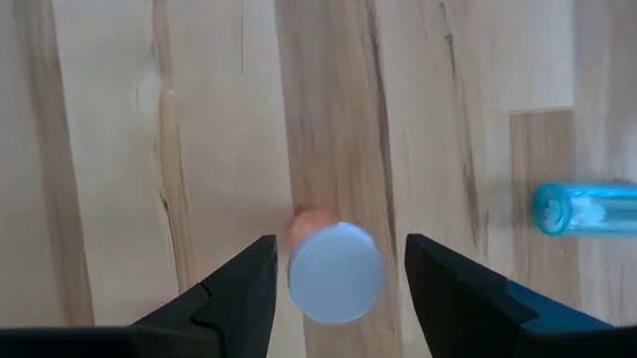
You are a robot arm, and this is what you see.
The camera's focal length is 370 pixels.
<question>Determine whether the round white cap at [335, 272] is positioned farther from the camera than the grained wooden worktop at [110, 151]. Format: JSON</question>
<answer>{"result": false}</answer>
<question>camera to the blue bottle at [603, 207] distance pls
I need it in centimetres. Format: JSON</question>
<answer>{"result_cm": 16.2}</answer>
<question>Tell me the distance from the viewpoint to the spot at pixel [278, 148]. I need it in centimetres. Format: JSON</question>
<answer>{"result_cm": 15.8}</answer>
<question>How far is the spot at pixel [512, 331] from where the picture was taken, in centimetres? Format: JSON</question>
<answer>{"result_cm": 5.9}</answer>
